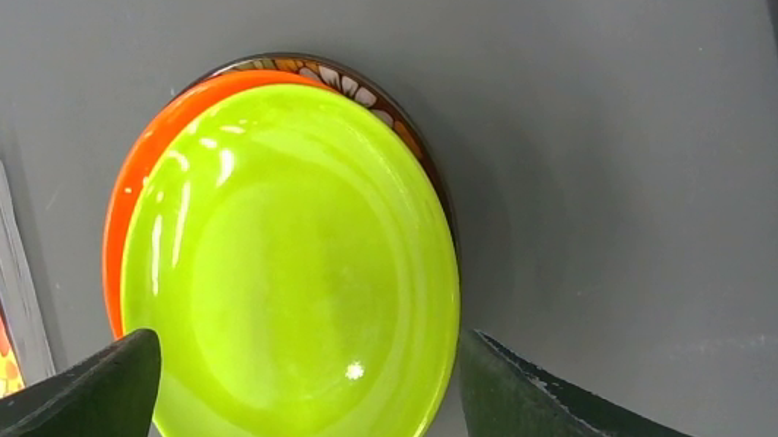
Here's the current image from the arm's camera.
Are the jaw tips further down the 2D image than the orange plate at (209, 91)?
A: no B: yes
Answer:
B
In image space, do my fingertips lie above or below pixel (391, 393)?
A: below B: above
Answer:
B
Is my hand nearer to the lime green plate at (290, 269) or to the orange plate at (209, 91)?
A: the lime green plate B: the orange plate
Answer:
A
